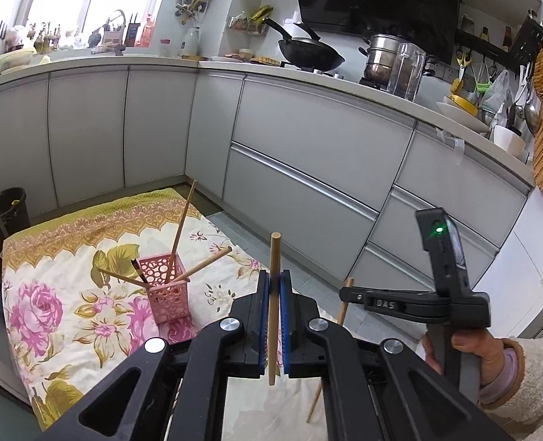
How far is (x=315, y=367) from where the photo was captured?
0.07m

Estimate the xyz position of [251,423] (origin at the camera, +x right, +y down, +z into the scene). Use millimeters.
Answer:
(-31, 296, 255)

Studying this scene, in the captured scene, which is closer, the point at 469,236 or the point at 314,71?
the point at 469,236

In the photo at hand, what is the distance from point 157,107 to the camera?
104.7 centimetres

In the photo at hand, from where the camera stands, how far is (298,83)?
77.9 cm

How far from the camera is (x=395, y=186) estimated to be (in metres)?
0.68

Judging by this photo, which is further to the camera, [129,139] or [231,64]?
[129,139]

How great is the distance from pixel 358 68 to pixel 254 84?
0.64 metres

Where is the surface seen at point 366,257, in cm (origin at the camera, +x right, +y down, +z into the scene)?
(34.2, 13.2, 81.2)

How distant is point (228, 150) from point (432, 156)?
2.900 feet

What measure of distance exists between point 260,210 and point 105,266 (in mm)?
747

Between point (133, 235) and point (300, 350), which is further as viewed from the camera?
point (133, 235)

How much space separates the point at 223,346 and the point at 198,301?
1.340ft

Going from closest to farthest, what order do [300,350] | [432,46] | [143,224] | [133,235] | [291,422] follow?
[300,350] < [291,422] < [133,235] < [143,224] < [432,46]

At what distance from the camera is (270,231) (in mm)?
1090

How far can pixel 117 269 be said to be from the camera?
0.44 m

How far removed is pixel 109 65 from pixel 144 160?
57.1 centimetres

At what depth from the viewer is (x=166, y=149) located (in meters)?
1.24

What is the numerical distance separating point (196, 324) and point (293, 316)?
37.4 centimetres

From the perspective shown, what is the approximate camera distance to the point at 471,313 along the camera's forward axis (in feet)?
0.41

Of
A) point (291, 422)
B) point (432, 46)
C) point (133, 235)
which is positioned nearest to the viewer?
point (291, 422)

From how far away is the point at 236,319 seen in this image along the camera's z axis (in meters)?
0.08

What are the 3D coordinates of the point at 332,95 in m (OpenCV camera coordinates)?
(0.203, -0.423, 0.716)
